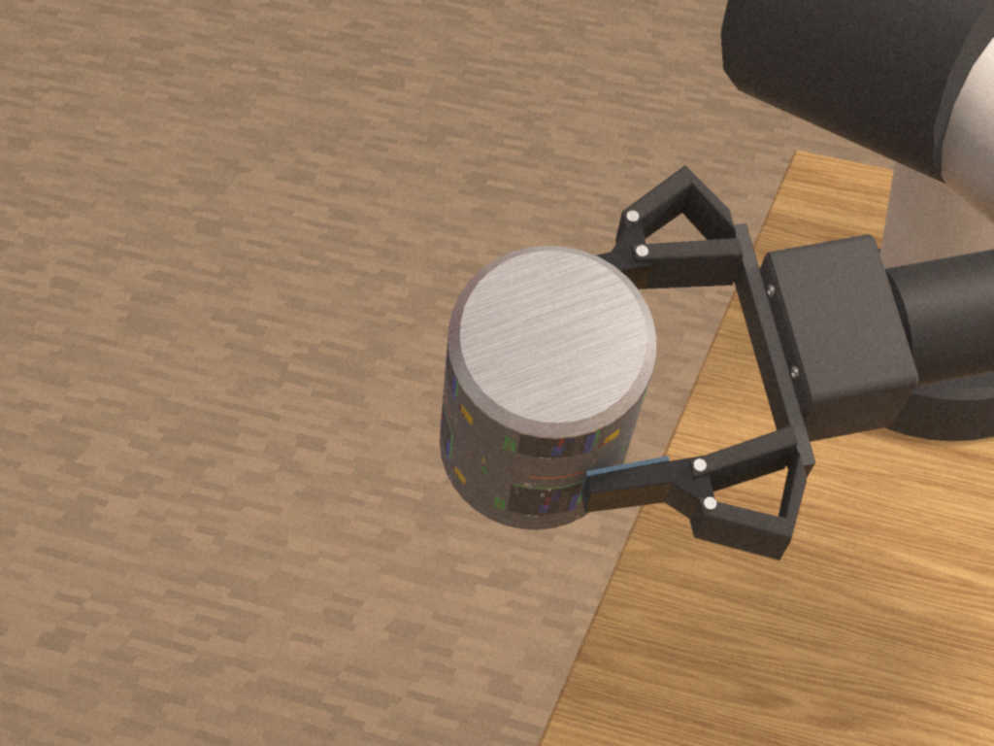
1. Compute the norm of the vector from the can at column 542, row 383 to the spot at pixel column 383, row 509. Round it.
About 152 cm.
2. What's the depth of the can at column 542, row 383 in this frame? Round it.
Estimated at 75 cm.
3. Quick one: depth of the spot at pixel column 459, row 326? Round it.
Maybe 76 cm.
4. Depth of the spot at pixel column 787, row 246 from the viewer? Round it.
About 119 cm from the camera.
5. Is the spot at pixel column 34, row 192 further back in the scene than the spot at pixel column 383, row 509? (yes/no)
Yes.
6. What is the depth value of the spot at pixel column 519, row 543? Round it.
Approximately 222 cm.
